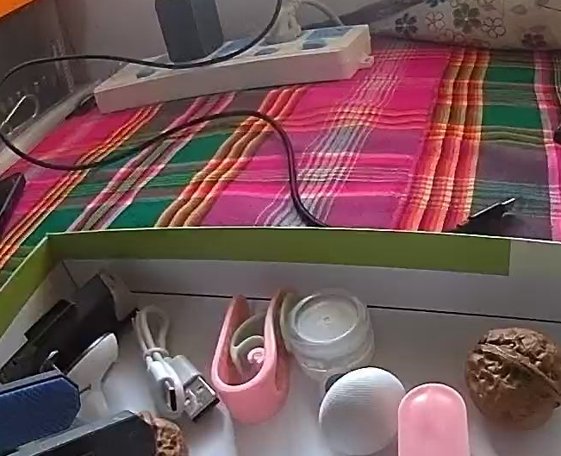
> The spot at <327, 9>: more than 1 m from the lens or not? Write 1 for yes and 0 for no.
0
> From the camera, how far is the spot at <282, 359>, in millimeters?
168
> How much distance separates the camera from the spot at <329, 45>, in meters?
0.400
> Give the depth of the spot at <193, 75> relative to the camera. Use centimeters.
44.3
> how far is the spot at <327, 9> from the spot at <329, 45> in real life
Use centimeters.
10.6
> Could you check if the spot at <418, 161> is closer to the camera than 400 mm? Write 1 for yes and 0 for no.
1
